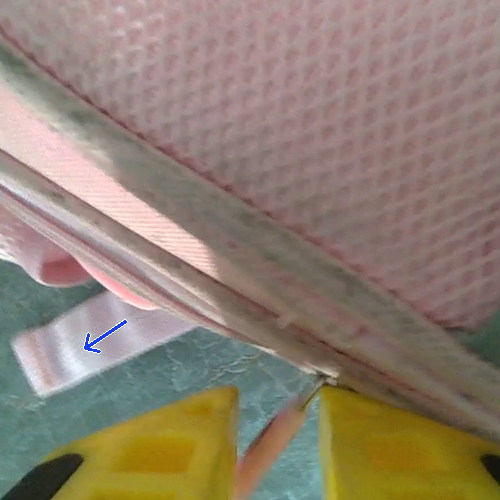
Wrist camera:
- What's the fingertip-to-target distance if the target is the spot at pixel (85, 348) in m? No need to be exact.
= 0.11
